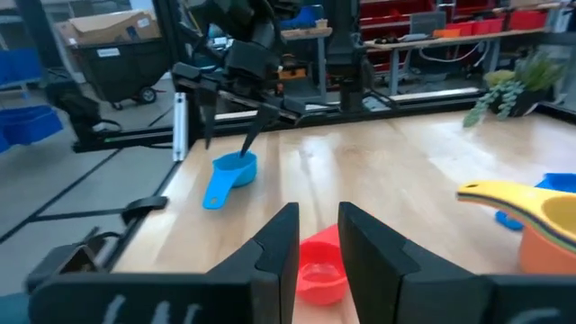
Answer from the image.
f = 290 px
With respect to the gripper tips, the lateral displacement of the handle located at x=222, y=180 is 101 mm left.
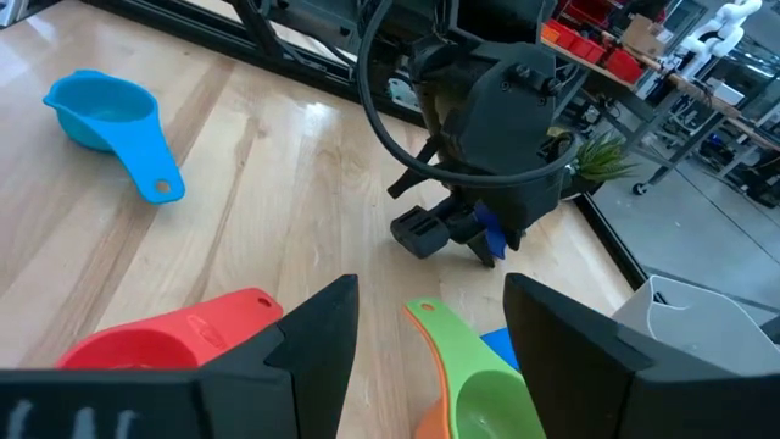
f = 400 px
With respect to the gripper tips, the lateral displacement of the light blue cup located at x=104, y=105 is 237 mm left.
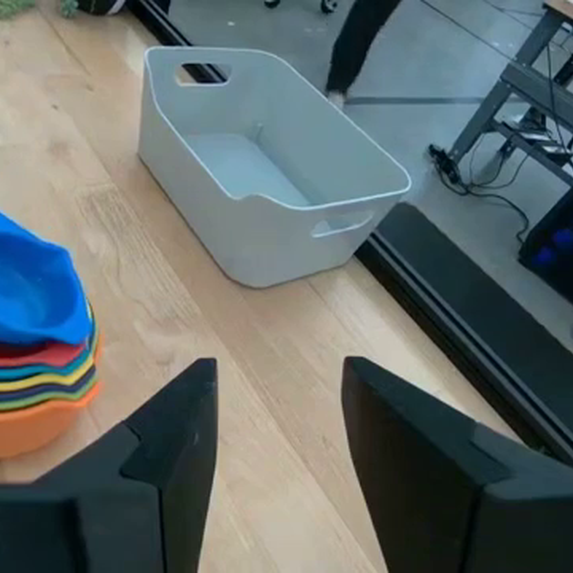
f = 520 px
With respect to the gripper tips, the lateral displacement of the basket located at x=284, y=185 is 39 mm right.
